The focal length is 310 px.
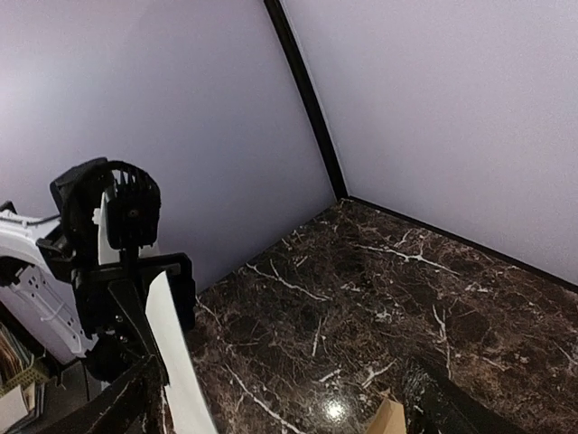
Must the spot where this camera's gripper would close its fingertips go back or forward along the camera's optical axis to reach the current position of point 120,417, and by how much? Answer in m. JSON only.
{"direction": "back", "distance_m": 0.030}

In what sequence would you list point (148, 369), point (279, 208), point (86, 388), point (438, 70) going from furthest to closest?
point (279, 208) > point (86, 388) > point (438, 70) > point (148, 369)

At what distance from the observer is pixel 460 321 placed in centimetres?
43.8

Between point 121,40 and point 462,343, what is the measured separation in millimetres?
892

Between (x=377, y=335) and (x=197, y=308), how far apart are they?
1.446ft

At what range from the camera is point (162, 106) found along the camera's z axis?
650mm

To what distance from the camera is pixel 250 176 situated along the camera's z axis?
31.81 inches

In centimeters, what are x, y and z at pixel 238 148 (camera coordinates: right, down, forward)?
(-10.6, -17.5, 77.1)

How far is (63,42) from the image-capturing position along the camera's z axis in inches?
19.28

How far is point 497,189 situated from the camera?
0.472 m

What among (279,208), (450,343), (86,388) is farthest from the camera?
(279,208)

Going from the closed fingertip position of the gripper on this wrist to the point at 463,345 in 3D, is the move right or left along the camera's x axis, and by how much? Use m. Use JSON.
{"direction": "right", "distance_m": 0.286}

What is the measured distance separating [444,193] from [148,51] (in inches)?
28.71

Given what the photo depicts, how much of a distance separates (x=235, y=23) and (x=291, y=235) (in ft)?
1.915

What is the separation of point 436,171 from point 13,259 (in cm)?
82.1

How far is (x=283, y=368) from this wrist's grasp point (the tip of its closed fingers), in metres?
0.458

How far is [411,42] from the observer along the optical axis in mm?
466

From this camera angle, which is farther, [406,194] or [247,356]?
[406,194]

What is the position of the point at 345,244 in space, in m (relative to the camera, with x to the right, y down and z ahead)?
(0.156, 0.064, 0.730)

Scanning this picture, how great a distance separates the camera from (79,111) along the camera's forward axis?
556mm

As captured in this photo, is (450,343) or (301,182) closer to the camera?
(450,343)

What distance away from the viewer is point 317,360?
19.31 inches

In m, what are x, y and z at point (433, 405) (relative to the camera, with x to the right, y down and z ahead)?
(0.043, 0.053, 0.069)

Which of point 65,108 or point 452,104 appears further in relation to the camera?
point 65,108

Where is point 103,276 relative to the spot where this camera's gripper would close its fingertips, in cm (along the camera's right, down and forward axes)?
(-13.0, -0.9, 10.6)

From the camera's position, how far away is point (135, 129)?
2.082 ft

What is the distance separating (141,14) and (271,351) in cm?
77.9
